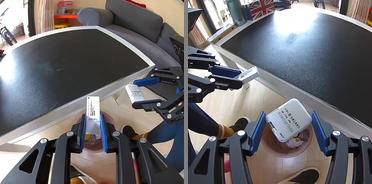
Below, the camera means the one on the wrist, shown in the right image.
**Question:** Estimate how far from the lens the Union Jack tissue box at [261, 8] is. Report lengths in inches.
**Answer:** ~15.4 inches

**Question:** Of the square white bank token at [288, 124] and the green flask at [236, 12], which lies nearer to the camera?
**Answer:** the square white bank token

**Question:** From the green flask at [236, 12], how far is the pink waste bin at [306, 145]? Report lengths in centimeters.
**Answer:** ~64.2 centimeters

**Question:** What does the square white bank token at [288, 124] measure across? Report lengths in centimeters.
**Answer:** ~4.7 centimeters

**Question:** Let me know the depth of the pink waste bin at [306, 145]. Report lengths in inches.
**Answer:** ~13.5 inches

